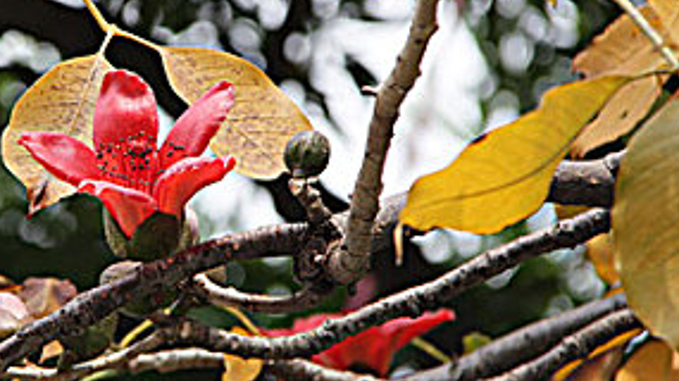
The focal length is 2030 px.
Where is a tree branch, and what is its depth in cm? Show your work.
Pixel: (403, 301)
Edge pixels: (189, 344), (608, 220)
Size in the image = sqrt((608 - 189)^2 + (344 - 220)^2) = 437 px
True size ≈ 21.1 cm
Distance from the camera = focal length * true size / size in the image = 2030 * 21.1 / 437 = 98.0 cm
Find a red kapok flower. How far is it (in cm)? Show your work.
Pixel: (136, 151)
Edge pixels: (36, 160), (232, 158)
Size in the image = sqrt((232 - 36)^2 + (160 - 158)^2) = 196 px
True size ≈ 9.2 cm
Distance from the camera = focal length * true size / size in the image = 2030 * 9.2 / 196 = 95.3 cm
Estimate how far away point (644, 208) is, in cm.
76.8
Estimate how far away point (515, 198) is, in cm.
79.4
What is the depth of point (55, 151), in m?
0.947
